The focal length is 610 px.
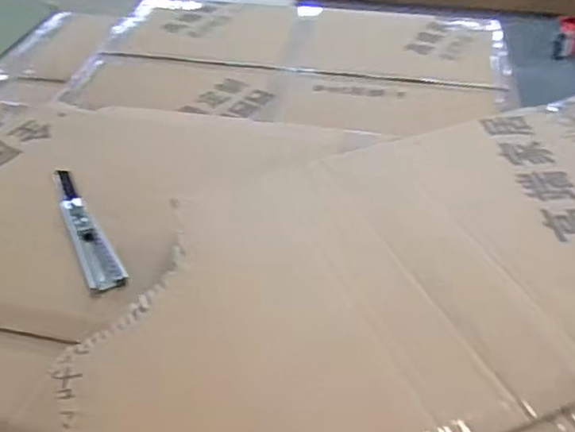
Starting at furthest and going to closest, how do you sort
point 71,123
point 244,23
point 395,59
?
1. point 244,23
2. point 395,59
3. point 71,123

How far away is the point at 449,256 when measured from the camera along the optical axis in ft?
1.666

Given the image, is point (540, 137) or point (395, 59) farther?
point (395, 59)

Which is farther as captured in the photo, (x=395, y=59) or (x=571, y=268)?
(x=395, y=59)

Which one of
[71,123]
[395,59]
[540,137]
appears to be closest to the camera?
[540,137]

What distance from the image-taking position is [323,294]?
1.580ft

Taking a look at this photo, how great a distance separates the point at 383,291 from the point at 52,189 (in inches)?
16.16

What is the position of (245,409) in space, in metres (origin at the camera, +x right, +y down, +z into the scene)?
(-0.028, 0.129, 0.411)

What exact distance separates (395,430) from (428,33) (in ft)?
3.484

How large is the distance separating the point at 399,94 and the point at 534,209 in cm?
58.8

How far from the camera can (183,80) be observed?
1.146m

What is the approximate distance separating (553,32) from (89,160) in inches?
48.15

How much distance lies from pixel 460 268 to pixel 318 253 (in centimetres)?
11.5

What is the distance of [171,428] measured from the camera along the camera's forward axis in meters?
0.399

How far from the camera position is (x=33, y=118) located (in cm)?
81.2

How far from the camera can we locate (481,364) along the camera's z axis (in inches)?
16.88

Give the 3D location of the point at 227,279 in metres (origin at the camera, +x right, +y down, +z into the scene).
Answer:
(-0.048, 0.051, 0.497)

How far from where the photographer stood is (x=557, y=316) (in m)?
0.458

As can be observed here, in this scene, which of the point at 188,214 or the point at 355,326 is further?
the point at 188,214

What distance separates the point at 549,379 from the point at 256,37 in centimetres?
102.0

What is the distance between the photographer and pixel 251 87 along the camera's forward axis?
1137mm

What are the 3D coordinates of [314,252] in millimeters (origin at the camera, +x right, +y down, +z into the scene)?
(23, 31, 515)

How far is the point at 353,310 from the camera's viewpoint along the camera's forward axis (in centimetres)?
46.7
